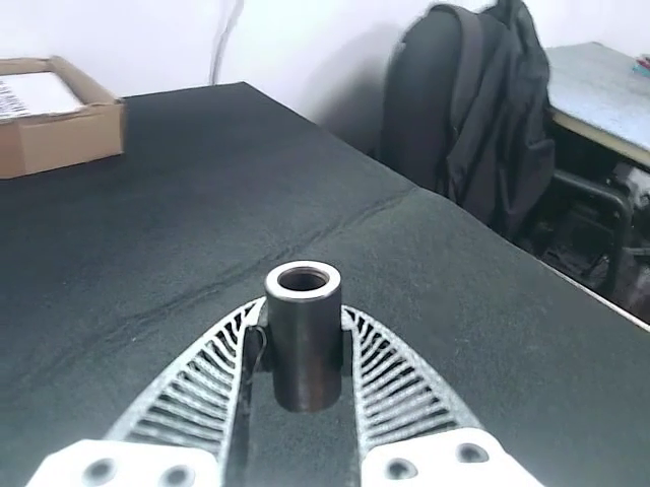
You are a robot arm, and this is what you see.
What's the 3D distance the surface at <23, 385> to the surface at <455, 270>?
(1) 49.8 cm (2) 19.8 cm (3) 31.4 cm

3

How far into the scene is the surface at <387, 453>, counting from the camera?
(1) 7.7 cm (2) 4.2 cm

1

How far does the surface at <455, 270> lie from the point of view of this shot?
(1) 24.5 cm (2) 39.7 cm

2

Kindly provide the distance between the surface at <464, 372> and the surface at <497, 401>.
(1) 1.2 cm (2) 2.6 cm

2

